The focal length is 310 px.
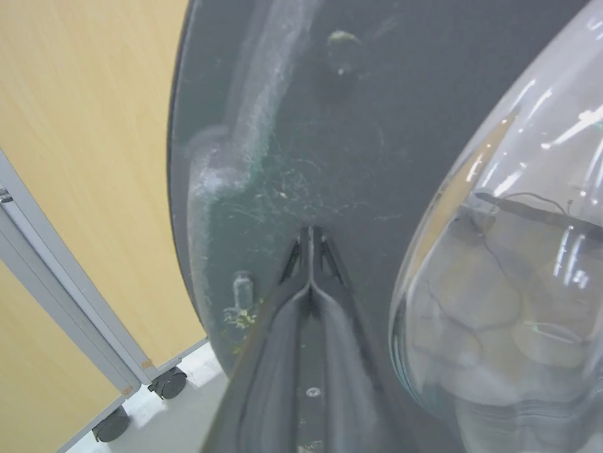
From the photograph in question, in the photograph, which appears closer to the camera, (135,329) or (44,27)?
(44,27)

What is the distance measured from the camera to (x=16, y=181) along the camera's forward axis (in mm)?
285

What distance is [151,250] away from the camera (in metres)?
0.378

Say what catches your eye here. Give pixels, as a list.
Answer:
- glass bowl (566, 251)

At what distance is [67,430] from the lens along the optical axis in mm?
449

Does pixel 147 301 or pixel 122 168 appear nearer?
pixel 122 168

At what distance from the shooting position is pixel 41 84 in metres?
0.254

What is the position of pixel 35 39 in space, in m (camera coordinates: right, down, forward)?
(-0.212, -0.149, 0.238)

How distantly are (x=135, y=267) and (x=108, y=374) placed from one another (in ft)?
0.624

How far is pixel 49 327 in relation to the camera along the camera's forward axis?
36.9cm

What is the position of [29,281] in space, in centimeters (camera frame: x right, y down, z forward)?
(-29.4, 5.9, 33.6)

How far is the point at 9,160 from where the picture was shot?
27.4cm

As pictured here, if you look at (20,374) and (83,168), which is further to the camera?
(20,374)

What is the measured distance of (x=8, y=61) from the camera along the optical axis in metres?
0.237

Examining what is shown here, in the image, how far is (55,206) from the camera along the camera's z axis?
1.018ft

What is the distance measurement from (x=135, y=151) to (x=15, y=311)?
219mm

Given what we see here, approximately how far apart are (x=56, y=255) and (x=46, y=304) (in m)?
0.067

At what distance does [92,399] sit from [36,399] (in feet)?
0.231
